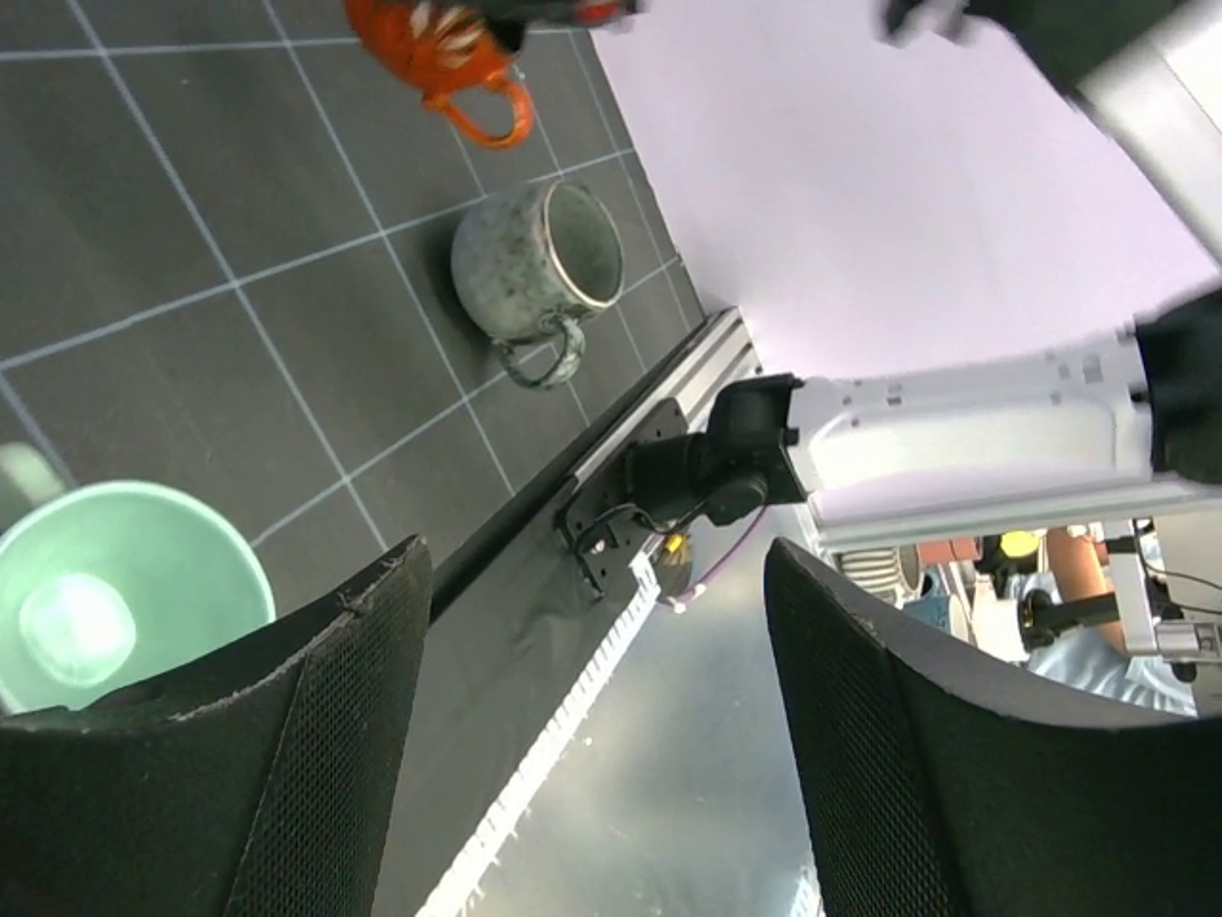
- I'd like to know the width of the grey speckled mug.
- 10.8 centimetres
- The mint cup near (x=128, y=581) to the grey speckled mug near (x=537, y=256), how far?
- 25.4 centimetres
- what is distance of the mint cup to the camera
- 28.4 centimetres
